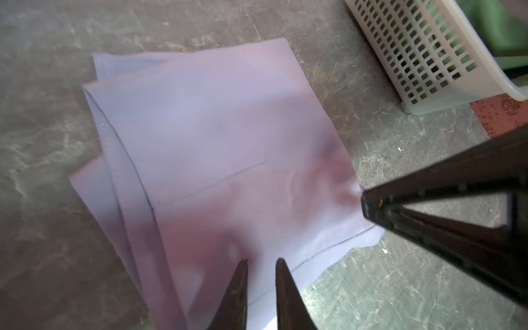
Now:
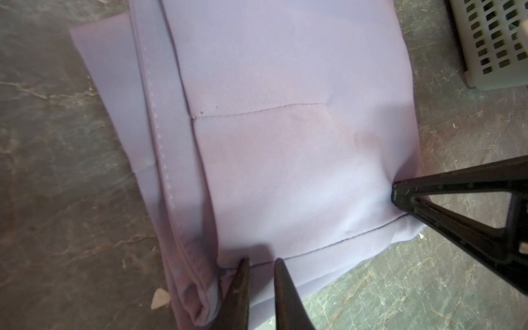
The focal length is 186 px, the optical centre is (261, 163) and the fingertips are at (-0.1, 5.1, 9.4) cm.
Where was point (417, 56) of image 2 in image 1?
[354, 103]
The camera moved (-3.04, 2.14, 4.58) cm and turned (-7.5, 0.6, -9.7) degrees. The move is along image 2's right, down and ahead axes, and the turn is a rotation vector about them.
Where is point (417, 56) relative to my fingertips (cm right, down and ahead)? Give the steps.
Match in image 1: (354, 103)
Lens distortion: small
Corrected for the turn = (354, 103) rotated by (7.5, -0.6, 9.7) degrees = (367, 93)
Parallax in x = 367 - 417 = -50 px
Pixels from centre = 367 - 261 = 106 px
Depth = (focal length · move right - pixels from centre · move ahead) / parallax = (186 · (-3.04) - 106 · 4.58) / (-50) = (-565.44 - 485.48) / (-50) = -1050.92 / (-50) = 21.0 cm
Right of the camera ≈ 17.5 cm
Down from the camera ≈ -11.3 cm
From the fingertips = (right, down, depth) - fingertips = (17.5, -11.3, 21.0) - (-0.1, 5.1, 9.4) = (17.6, -16.4, 11.6) cm
Between the fingers? no
